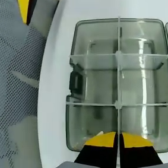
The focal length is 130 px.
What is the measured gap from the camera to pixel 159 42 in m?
0.139

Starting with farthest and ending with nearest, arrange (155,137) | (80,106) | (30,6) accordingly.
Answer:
(80,106)
(155,137)
(30,6)

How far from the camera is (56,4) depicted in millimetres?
244

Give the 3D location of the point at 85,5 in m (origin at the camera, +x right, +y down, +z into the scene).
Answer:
(-0.006, -0.156, 0.216)

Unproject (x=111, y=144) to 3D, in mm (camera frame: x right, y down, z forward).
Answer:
(18, 45, 84)

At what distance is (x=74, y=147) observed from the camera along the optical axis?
12.6 cm

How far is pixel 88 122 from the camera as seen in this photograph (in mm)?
171

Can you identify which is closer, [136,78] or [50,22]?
[136,78]

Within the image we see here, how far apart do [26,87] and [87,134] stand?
0.158 m

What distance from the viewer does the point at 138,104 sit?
0.152 metres

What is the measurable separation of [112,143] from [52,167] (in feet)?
0.517

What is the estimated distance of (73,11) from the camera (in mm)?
221

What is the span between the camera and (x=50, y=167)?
0.585 ft

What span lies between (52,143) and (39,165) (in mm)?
76

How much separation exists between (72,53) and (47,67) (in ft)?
0.268

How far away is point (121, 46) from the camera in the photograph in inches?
6.87

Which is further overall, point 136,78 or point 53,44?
point 53,44
